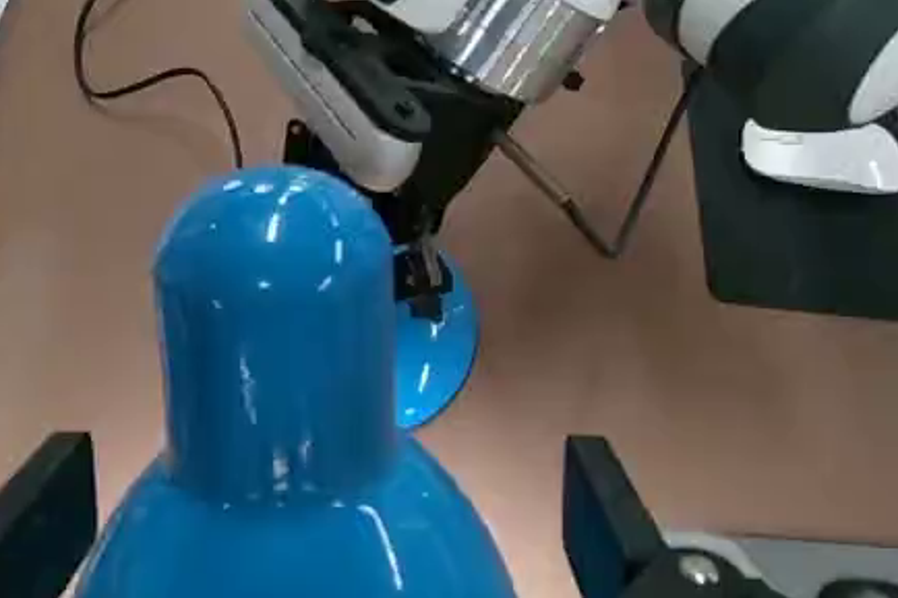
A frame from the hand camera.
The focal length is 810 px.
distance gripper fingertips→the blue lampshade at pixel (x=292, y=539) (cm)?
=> 2.6
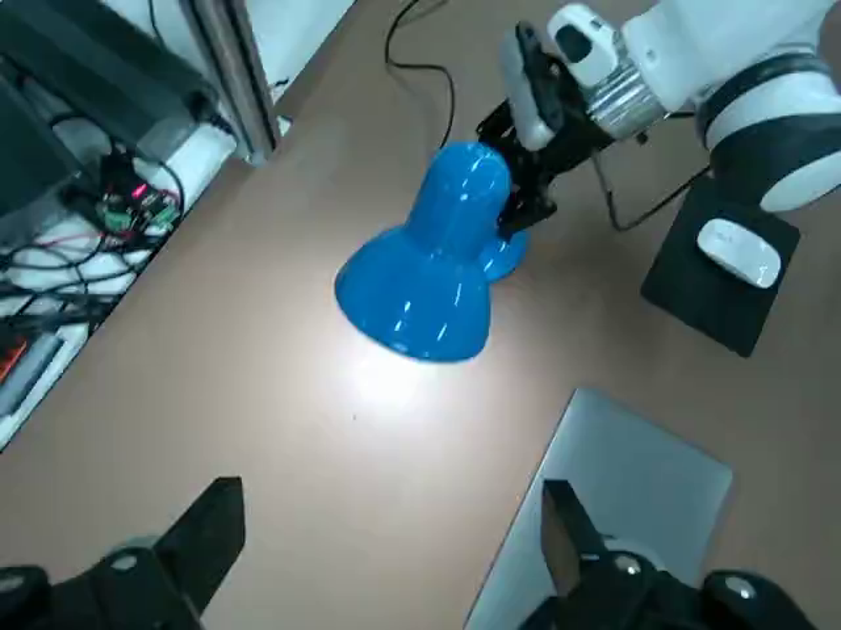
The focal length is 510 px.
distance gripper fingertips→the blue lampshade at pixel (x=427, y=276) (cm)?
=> 18.3
